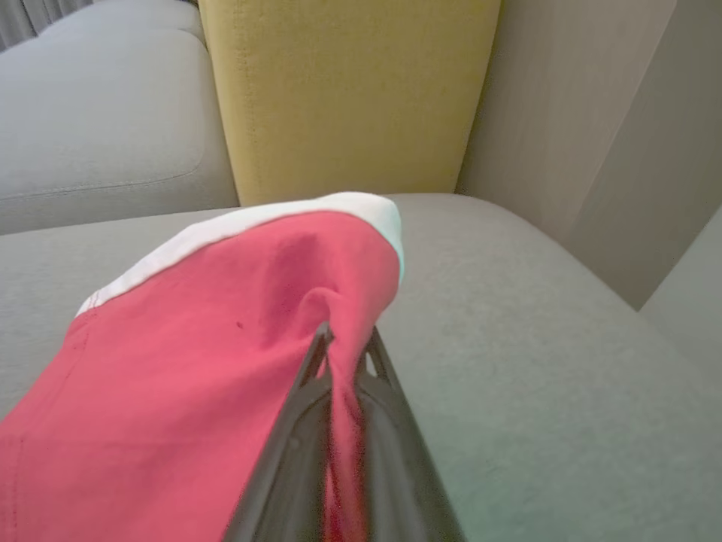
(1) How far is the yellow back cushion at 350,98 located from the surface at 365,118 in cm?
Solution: Roughly 2.8 centimeters
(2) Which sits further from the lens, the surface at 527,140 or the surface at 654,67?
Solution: The surface at 527,140
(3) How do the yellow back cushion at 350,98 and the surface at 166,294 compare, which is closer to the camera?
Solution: The surface at 166,294
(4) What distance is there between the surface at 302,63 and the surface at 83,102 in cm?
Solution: Roughly 42.7 centimeters
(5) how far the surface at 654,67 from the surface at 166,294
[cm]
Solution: Roughly 40.0 centimeters
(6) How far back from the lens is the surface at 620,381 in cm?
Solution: Roughly 21.3 centimeters
